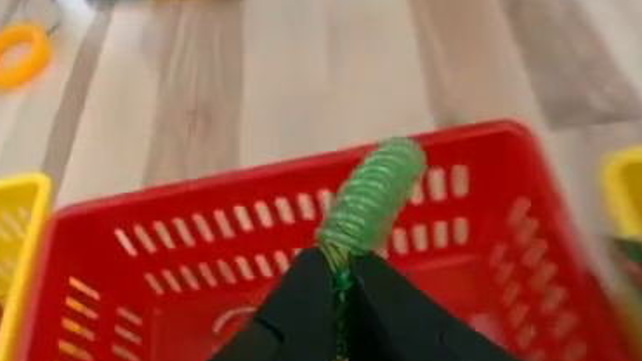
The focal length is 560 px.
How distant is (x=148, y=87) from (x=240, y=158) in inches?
3.13

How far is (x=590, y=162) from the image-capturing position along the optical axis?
222 millimetres

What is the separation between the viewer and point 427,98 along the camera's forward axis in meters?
0.256

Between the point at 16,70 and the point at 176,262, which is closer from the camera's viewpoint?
the point at 176,262

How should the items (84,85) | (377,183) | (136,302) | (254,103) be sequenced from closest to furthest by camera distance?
(377,183) → (136,302) → (254,103) → (84,85)

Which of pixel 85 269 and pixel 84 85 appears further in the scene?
pixel 84 85

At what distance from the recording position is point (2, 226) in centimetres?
20.5

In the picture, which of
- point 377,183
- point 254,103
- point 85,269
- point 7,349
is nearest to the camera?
point 377,183

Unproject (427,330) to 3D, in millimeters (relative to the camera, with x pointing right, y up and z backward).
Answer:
(13, -19, -72)

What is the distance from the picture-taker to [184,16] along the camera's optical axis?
32.7 centimetres

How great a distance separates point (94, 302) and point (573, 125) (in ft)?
0.637

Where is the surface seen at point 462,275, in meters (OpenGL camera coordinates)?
(0.049, -0.033, -0.200)

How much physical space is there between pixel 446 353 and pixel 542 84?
0.209 metres

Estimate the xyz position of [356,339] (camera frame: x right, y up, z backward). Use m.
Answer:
(0.005, -0.024, -0.088)

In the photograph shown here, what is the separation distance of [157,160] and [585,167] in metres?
0.183

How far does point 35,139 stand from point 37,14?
121 millimetres

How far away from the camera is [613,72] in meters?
0.246

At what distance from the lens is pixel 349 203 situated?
0.338ft

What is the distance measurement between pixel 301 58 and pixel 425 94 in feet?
0.225

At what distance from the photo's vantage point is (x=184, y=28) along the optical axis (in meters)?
0.320

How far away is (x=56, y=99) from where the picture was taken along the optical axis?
0.998 feet

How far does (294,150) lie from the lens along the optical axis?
251 millimetres

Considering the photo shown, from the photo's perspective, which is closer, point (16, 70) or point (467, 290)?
point (467, 290)
